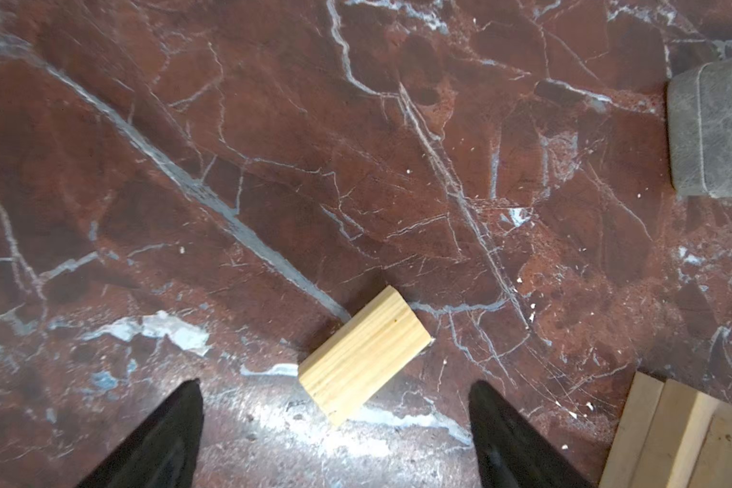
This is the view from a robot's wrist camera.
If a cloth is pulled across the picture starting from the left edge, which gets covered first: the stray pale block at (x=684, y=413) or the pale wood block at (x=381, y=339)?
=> the pale wood block
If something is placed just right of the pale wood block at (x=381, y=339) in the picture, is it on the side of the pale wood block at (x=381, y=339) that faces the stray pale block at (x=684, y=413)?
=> yes
